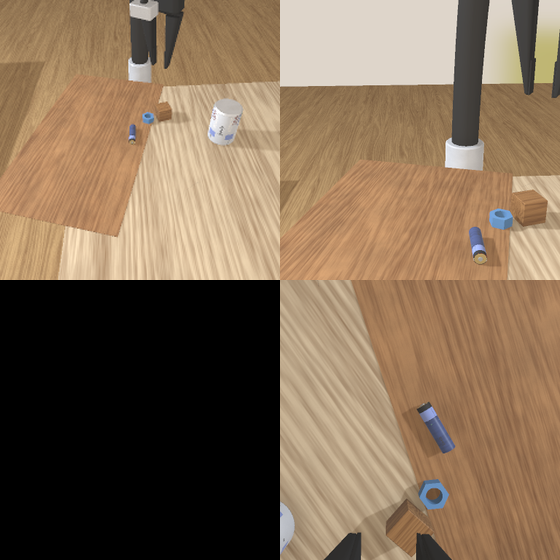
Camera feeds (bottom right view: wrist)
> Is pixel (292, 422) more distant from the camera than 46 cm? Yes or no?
No
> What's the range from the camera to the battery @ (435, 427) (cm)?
Approximately 34.4 cm.
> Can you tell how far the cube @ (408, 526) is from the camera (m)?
Roughly 0.325 m from the viewpoint.
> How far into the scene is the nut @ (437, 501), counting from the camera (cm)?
That's 35.8 cm.
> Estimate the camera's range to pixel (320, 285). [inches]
13.3 in, roughly.
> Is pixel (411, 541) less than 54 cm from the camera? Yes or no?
Yes
